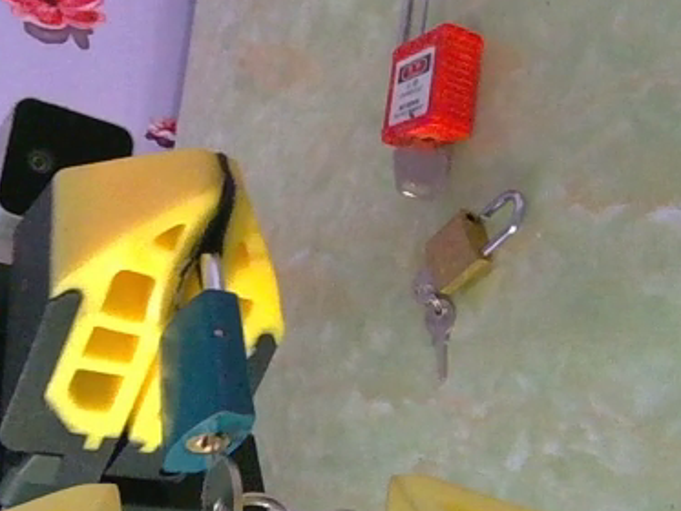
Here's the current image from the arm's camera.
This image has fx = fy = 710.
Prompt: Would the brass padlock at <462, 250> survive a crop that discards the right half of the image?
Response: No

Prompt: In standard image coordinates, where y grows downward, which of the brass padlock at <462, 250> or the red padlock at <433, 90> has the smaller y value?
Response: The red padlock

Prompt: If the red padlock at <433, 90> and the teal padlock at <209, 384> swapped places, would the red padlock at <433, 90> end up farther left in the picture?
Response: Yes

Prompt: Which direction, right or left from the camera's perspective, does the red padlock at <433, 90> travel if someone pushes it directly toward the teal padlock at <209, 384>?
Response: Left

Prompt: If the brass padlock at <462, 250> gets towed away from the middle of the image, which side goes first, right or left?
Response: Right

